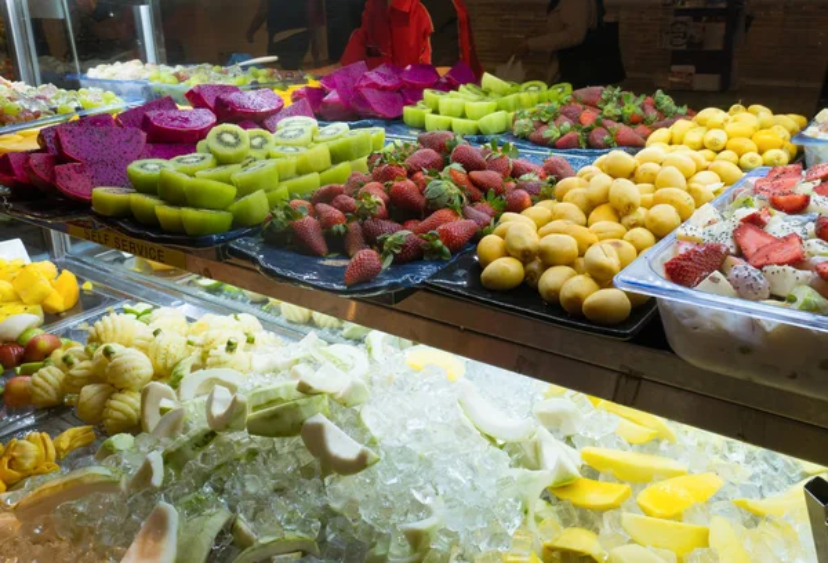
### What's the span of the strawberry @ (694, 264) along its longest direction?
I'd put the strawberry @ (694, 264) at 1.8 inches.

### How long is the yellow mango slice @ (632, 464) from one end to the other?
Somewhere around 3.8 inches.

